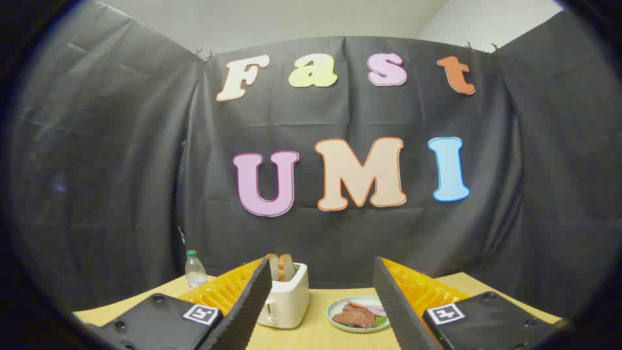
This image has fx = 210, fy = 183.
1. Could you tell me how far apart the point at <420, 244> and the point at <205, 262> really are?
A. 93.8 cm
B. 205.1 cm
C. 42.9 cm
A
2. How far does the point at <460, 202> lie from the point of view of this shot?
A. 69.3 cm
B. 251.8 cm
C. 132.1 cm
A
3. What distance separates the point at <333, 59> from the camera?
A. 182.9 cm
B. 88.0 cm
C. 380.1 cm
B
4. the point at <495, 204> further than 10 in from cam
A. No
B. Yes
B
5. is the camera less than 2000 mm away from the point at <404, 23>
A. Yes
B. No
A
